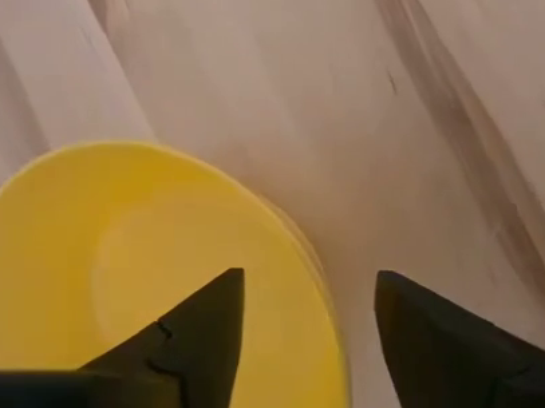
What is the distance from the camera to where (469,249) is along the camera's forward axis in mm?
129

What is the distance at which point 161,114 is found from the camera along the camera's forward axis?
15.5cm

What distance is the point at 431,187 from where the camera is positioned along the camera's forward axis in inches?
5.14

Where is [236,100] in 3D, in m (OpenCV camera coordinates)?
(-0.012, -0.034, 0.145)

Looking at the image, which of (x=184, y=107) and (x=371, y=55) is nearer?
(x=371, y=55)

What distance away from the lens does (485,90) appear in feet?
0.403

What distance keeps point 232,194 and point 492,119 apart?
0.083 meters

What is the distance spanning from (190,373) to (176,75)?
11.5 cm

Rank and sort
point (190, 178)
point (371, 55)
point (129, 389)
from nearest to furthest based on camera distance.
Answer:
1. point (129, 389)
2. point (371, 55)
3. point (190, 178)

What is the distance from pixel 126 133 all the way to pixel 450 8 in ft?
0.375

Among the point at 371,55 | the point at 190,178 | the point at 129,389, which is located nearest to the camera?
the point at 129,389

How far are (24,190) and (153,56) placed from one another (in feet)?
0.203

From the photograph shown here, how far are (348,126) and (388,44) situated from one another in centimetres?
2.6

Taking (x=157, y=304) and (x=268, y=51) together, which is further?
(x=157, y=304)

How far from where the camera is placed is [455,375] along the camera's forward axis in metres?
0.068

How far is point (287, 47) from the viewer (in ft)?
0.454

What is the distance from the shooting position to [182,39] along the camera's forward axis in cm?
14.8

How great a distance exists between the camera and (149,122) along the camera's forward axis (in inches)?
6.16

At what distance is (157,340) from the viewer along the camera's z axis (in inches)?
2.65

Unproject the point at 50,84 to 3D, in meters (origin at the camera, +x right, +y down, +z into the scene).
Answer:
(-0.085, -0.046, 0.167)

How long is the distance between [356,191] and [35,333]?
12.6cm

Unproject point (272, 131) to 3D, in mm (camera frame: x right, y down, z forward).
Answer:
(0, -24, 143)
